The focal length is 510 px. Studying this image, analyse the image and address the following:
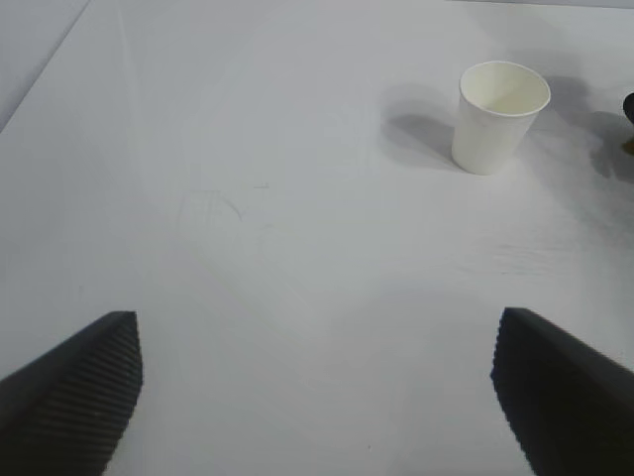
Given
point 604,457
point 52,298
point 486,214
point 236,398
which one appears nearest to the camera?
point 604,457

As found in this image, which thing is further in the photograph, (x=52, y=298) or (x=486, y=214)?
(x=486, y=214)

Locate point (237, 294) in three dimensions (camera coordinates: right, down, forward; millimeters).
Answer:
(-69, 56, 412)

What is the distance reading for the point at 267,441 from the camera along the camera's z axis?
34.5 cm

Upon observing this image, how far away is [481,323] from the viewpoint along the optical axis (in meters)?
0.397

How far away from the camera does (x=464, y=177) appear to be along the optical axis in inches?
19.28

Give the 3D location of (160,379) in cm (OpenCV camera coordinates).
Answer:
(-11.7, 11.2, 37.0)

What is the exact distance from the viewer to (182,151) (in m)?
0.508

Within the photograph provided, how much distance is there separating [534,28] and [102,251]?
568mm

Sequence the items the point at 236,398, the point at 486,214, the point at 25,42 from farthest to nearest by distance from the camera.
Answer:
the point at 25,42
the point at 486,214
the point at 236,398

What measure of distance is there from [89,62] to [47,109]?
86 millimetres

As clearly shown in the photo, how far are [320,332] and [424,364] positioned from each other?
8.1 cm

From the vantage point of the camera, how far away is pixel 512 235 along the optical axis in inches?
17.65

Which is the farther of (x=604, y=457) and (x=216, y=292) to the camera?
(x=216, y=292)

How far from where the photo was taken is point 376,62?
23.65 inches

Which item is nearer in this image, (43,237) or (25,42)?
(43,237)

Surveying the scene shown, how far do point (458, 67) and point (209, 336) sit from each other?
41.6 cm

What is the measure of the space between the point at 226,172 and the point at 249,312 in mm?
154

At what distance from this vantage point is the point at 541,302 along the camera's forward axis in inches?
16.06

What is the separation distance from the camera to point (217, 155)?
506mm

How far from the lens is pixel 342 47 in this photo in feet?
2.034

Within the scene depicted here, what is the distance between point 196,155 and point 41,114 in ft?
0.591

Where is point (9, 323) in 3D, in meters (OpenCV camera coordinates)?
(-0.240, 0.076, 0.395)
